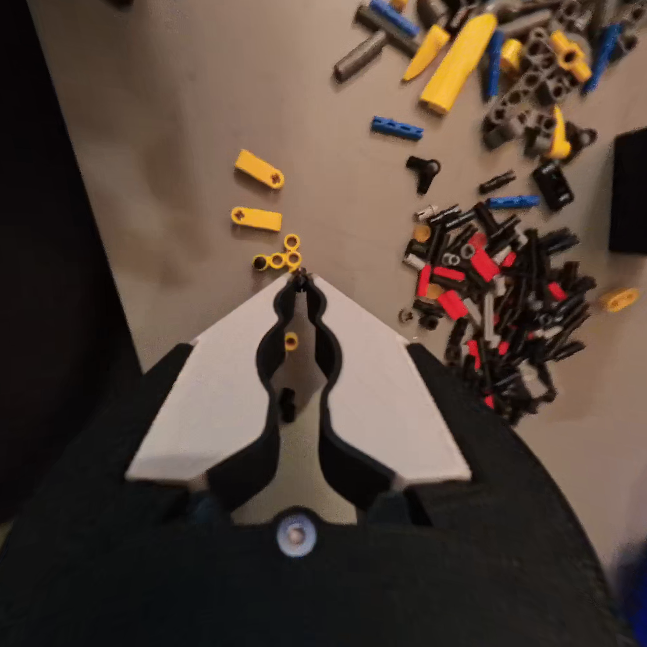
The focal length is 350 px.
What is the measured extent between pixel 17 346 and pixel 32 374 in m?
0.02

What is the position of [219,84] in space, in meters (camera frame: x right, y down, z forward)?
(-0.047, -0.107, 0.152)

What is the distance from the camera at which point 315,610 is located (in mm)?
46

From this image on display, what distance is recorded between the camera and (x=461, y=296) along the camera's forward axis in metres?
0.19

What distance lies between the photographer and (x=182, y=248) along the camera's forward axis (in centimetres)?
16.8

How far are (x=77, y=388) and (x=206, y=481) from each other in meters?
0.17

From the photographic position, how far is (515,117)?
0.15m

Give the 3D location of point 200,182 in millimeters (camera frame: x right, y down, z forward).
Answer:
(-59, -67, 162)

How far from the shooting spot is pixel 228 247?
17.1 centimetres

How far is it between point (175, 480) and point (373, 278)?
13.9 centimetres

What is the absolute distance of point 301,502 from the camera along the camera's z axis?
0.21m

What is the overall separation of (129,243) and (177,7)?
10.4 cm

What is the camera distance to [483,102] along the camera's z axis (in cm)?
16.5

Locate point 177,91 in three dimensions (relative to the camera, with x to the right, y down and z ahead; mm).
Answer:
(-66, -104, 151)

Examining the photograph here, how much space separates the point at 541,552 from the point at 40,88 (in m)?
0.23

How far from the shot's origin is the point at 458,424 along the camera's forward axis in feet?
0.25

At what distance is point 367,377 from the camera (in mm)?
87
